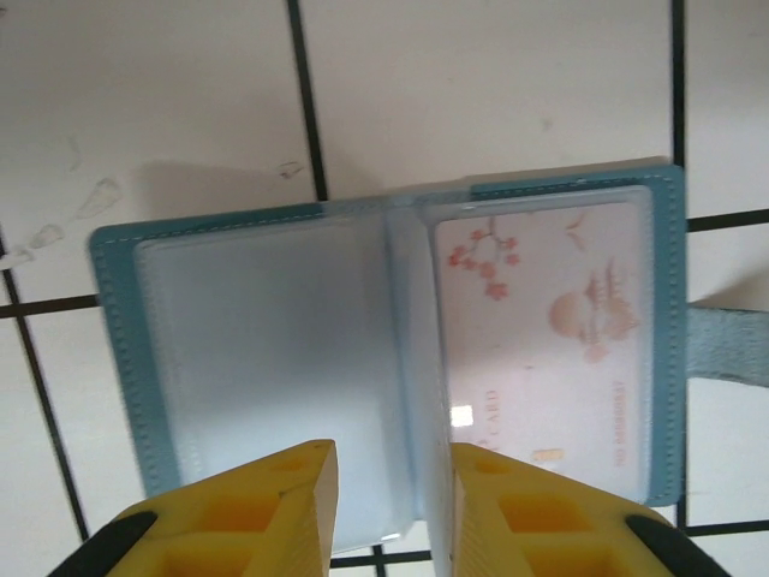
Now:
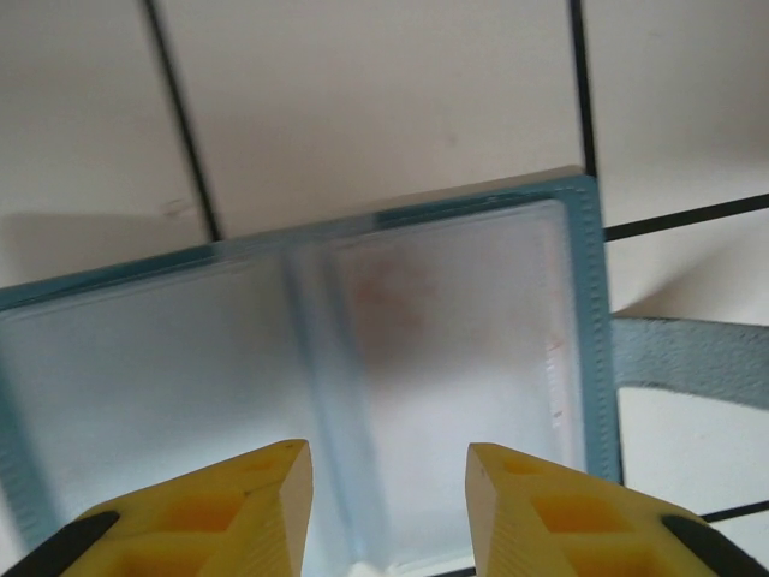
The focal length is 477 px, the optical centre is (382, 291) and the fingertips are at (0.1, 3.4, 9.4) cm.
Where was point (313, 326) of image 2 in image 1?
[403, 288]
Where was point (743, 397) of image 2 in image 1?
out of view
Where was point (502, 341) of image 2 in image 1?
[580, 318]
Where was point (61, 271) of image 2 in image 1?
[184, 214]
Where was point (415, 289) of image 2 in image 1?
[502, 260]
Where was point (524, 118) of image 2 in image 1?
[618, 108]
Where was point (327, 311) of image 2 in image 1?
[418, 275]
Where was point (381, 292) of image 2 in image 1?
[470, 261]
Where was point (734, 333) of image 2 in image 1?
out of view
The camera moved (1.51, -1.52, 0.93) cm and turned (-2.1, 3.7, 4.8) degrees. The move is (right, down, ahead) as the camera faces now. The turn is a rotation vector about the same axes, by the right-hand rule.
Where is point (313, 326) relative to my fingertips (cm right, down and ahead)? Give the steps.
In image 1: (403, 288)
Lens distortion: small
Without the rotation = (403, 288) rotated by (2.1, -3.7, -4.8) degrees = (371, 270)
Shift in x = 371 - 313 = 58 px
Pixels from centre = 371 - 382 = -11 px
Depth = (focal length * move right - pixels from centre * move ahead) / shift = (477 * 1.51 - (-11) * 0.93) / 58 = (720.27 - (-10.23)) / 58 = 730.5 / 58 = 12.6 cm
Right of the camera = (x - centre x) * depth / focal length = (313 - 382) * 12.6 / 477 = -1.8 cm
Down from the camera = (y - centre y) * depth / focal length = (326 - 291) * 12.6 / 477 = 0.9 cm
Offset = (right, down, depth) - fingertips = (-1.8, 0.9, 12.6) - (0.1, 3.4, 9.4) = (-1.9, -2.5, 3.2) cm
If I closed now, would that point be between the fingertips? no
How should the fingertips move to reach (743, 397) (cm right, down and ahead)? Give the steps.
In image 1: out of view, so can't triangulate
Depth ~ 11.7 cm
Right of the camera = (x - centre x) * depth / focal length = (743 - 382) * 11.7 / 477 = 8.9 cm
Down from the camera = (y - centre y) * depth / focal length = (397 - 291) * 11.7 / 477 = 2.6 cm
Offset = (right, down, depth) - fingertips = (8.9, 2.6, 11.7) - (0.1, 3.4, 9.4) = (8.8, -0.8, 2.3) cm
If I closed now, would that point be between the fingertips? no
